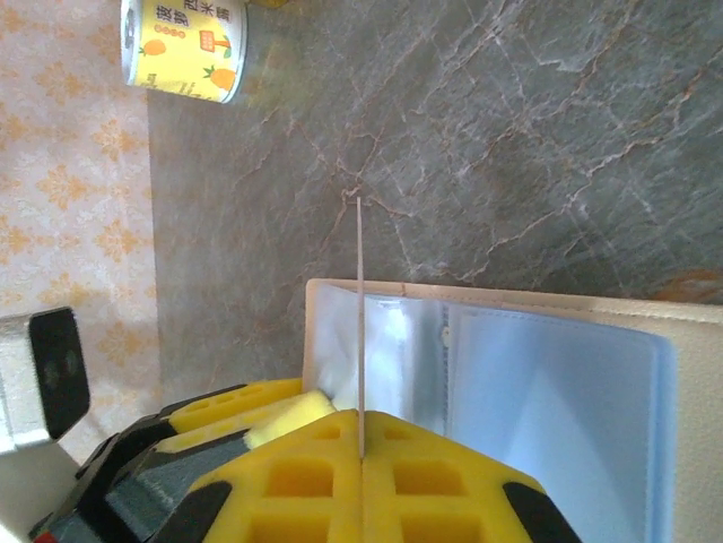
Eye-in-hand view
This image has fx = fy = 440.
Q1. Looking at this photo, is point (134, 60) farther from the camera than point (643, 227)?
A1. Yes

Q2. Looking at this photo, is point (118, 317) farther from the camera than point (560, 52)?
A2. Yes

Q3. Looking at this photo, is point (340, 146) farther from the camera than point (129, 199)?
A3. No

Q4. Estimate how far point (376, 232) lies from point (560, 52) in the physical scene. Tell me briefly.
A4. I get 8.6cm.

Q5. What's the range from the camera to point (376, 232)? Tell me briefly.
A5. 17.1cm or so.

